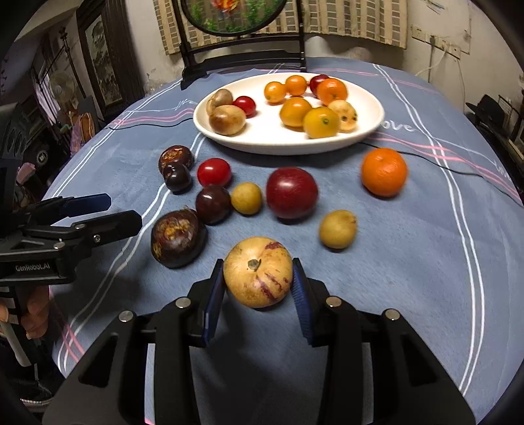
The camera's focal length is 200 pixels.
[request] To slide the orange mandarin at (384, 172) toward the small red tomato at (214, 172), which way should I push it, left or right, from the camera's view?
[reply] left
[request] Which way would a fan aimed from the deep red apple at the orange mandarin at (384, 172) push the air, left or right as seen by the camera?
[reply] right
